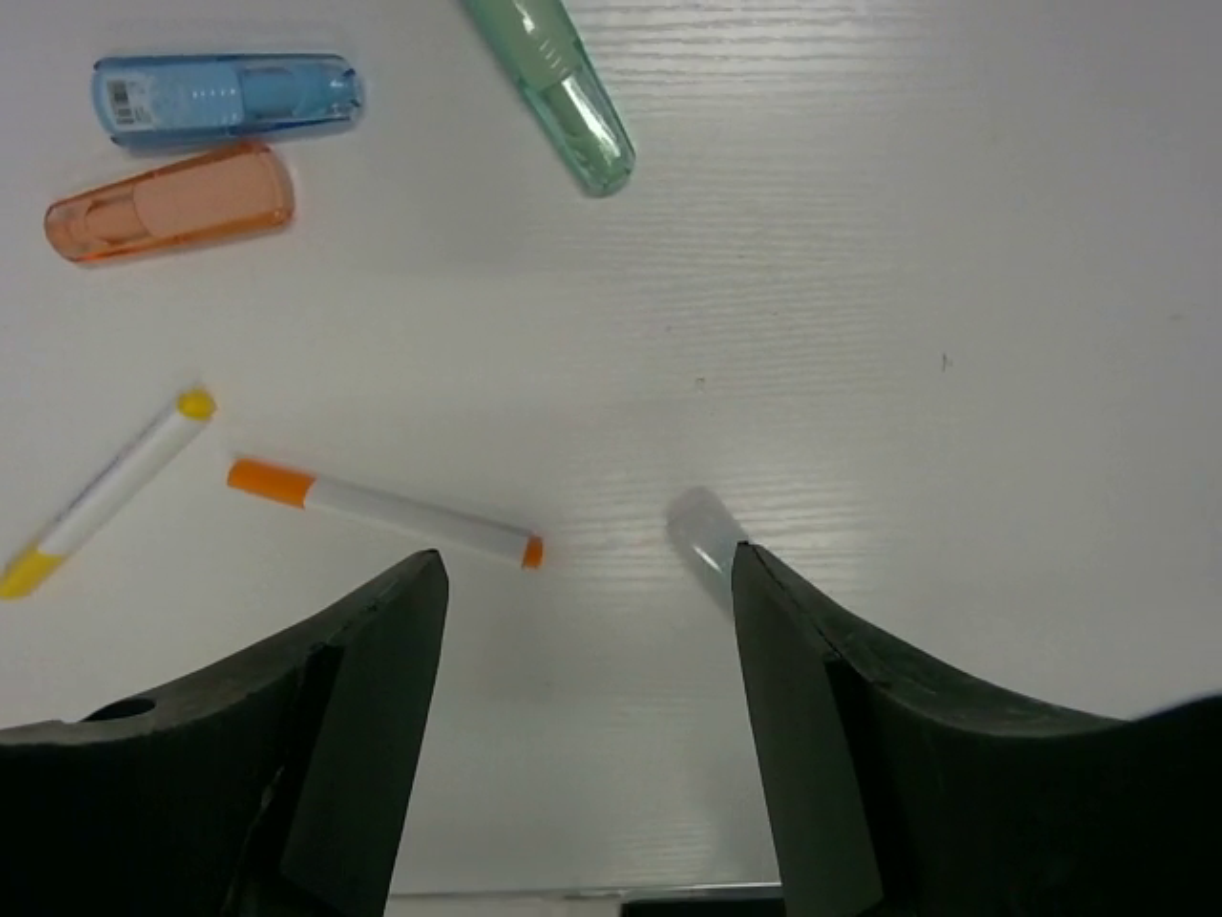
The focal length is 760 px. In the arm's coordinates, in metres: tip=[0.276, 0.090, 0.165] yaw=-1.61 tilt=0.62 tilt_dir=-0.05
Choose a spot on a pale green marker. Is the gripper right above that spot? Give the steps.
Pale green marker: pixel (531, 37)
Where the gripper would land: (600, 419)
Gap right in the picture ≈ -0.019 m
Gap up in the picture ≈ 0.128 m
Picture right, in the arm's axes = (cos(yaw), sin(yaw)) = (cos(-1.61), sin(-1.61)) = (-0.039, -0.999)
Picture up, in the arm's axes = (-sin(yaw), cos(yaw)) = (0.999, -0.039)
Move = gap right * picture right + gap up * picture up = -0.019 * (-0.039, -0.999) + 0.128 * (0.999, -0.039) = (0.129, 0.014) m
New position = tip + move = (0.276, 0.090) + (0.129, 0.014) = (0.405, 0.104) m
Length of the move = sqrt(0.129^2 + 0.014^2) = 0.130 m
Lined up (within 0.02 m)? 0.130 >= 0.02, so no
